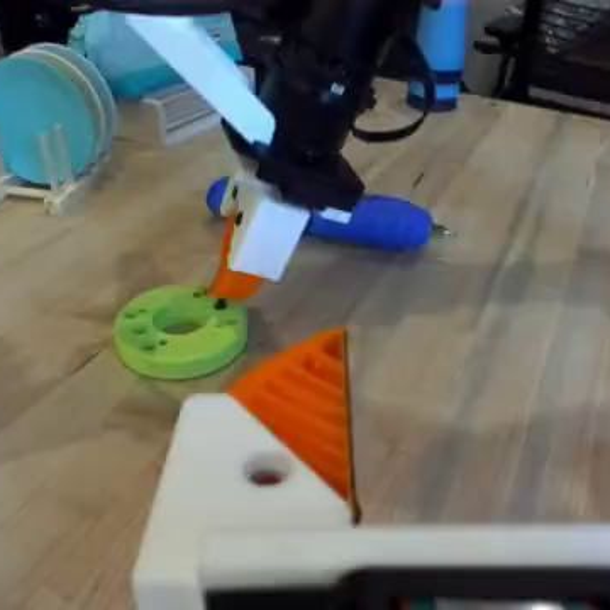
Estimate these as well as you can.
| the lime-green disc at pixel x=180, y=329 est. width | 9 cm |
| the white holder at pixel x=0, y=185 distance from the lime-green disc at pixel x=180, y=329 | 29 cm |
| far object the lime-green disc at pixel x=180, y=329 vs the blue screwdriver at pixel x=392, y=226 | the blue screwdriver |
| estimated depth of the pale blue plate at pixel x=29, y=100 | 57 cm |
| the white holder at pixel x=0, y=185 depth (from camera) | 59 cm |
